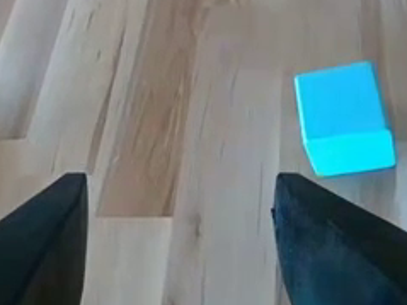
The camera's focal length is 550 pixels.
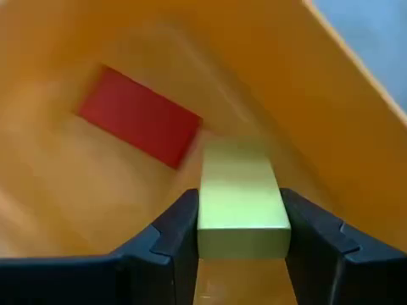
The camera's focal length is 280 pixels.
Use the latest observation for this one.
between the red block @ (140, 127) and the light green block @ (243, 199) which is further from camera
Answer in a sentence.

The farther one is the red block.

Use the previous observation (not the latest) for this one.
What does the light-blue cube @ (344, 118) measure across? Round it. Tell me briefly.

Probably around 0.03 m.

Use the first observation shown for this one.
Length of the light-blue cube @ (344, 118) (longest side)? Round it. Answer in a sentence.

That's around 0.04 m.

